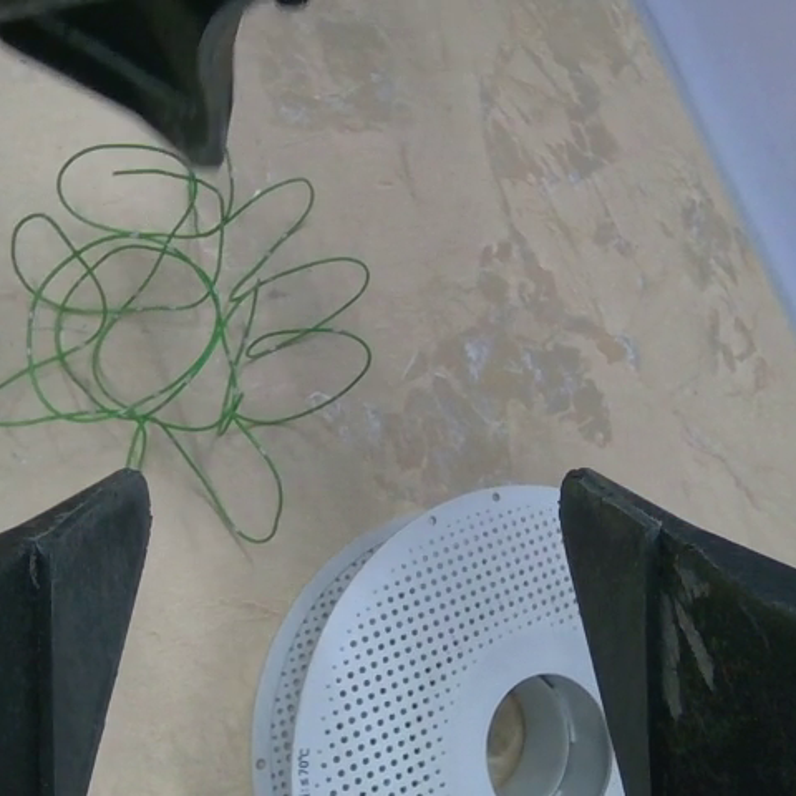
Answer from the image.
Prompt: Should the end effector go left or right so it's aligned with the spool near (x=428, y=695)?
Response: right

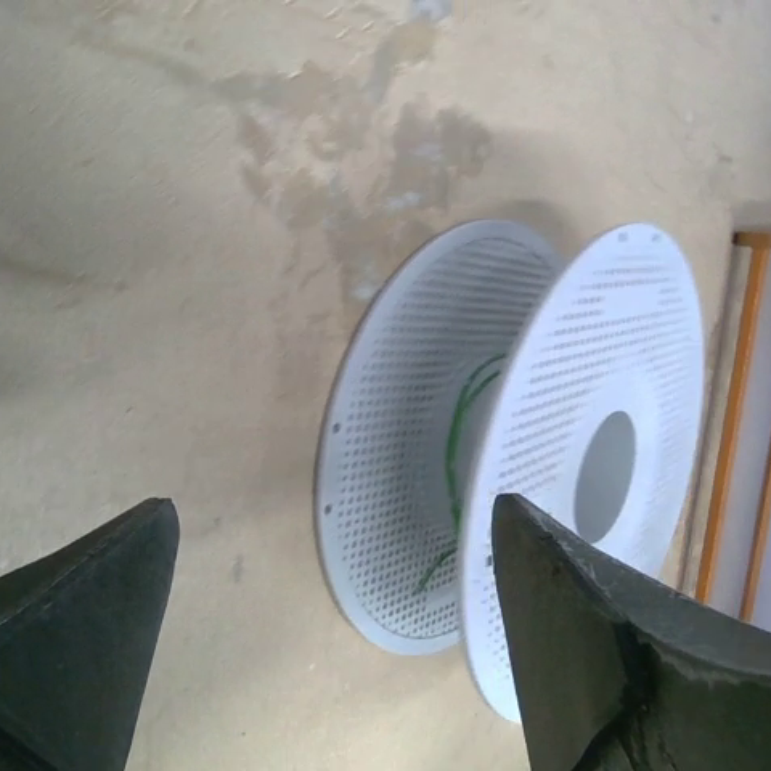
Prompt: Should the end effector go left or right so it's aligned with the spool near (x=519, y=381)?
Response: right

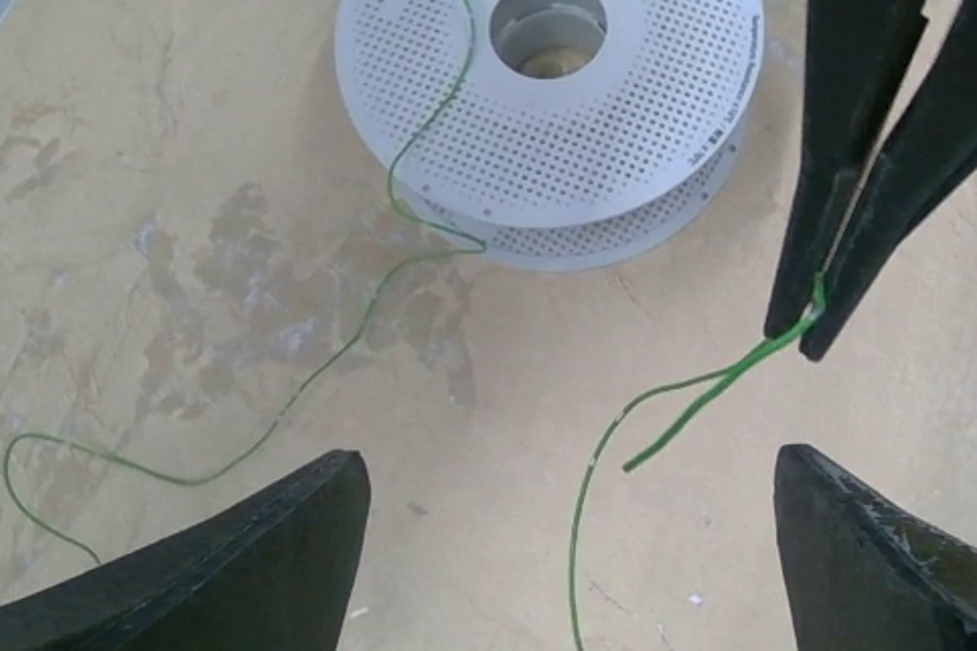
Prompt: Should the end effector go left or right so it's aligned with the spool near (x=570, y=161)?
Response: left

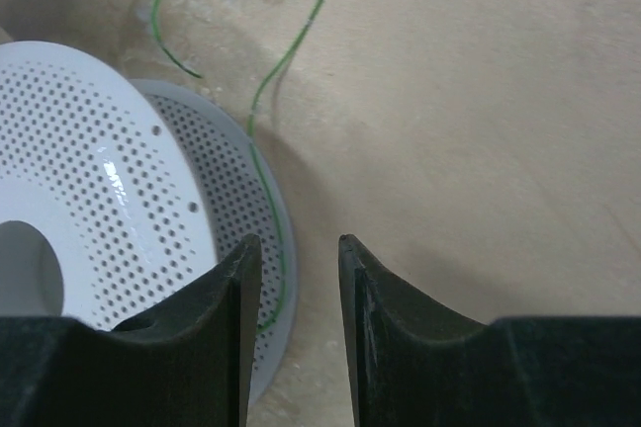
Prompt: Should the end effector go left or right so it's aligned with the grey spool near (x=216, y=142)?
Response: left

